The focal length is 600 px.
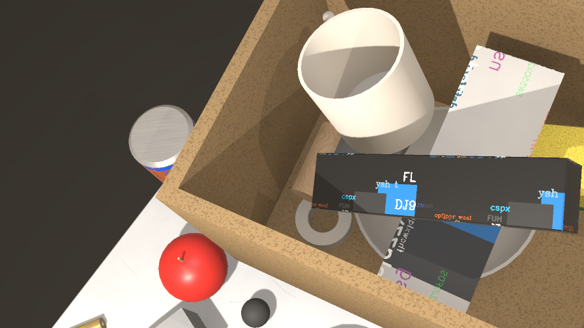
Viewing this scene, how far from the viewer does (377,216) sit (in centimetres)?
60.8

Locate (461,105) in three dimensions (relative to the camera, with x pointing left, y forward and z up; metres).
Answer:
(-0.135, 0.477, 0.047)

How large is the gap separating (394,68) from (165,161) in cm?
24.3

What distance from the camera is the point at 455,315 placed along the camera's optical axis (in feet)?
1.22

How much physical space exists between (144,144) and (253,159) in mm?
109

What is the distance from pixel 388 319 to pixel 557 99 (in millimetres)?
256

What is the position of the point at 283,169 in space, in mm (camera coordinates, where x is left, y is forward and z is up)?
(9, 636, -6)

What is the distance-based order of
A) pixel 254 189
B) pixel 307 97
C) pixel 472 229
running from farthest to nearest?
1. pixel 307 97
2. pixel 254 189
3. pixel 472 229

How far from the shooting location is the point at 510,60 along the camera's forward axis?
0.48 meters

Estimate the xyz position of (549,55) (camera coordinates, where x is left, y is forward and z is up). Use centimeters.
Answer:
(-21.3, 49.7, 9.0)

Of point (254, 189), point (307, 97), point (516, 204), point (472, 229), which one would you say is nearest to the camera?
point (516, 204)

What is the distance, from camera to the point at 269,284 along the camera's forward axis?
0.63 m

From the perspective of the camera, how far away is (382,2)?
21.11 inches

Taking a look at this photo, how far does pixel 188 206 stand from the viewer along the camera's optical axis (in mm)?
434

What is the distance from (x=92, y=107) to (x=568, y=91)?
4.680 ft

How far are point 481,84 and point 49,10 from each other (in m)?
1.70

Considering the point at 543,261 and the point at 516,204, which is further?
the point at 543,261

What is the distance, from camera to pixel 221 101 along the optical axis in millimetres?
460

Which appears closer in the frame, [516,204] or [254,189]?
[516,204]

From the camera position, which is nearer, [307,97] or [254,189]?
[254,189]

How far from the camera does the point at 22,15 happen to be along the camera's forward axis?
6.155 ft

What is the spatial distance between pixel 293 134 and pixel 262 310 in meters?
0.18

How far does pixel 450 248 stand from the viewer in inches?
17.94
